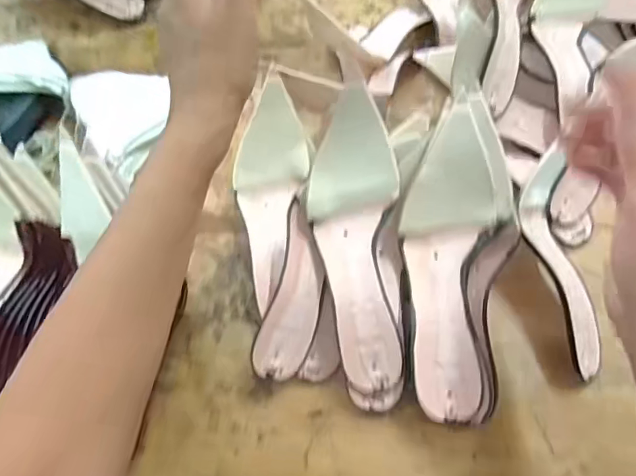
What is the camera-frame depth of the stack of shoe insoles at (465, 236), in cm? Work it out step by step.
Edges: (453, 100), (486, 419)
Actual size across the view: about 25.0 cm
Apparent size = sqrt((486 - 453)^2 + (419 - 100)^2) = 321 px
Focal length: about 480 px
Depth = focal length * actual size / apparent size = 480 * 25.0 / 321 = 37.4 cm
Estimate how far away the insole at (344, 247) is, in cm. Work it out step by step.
Edges: (352, 82), (358, 391)
Actual size across the view: about 24.6 cm
Apparent size = sqrt((358 - 352)^2 + (391 - 82)^2) = 309 px
Depth = focal length * actual size / apparent size = 480 * 24.6 / 309 = 38.2 cm
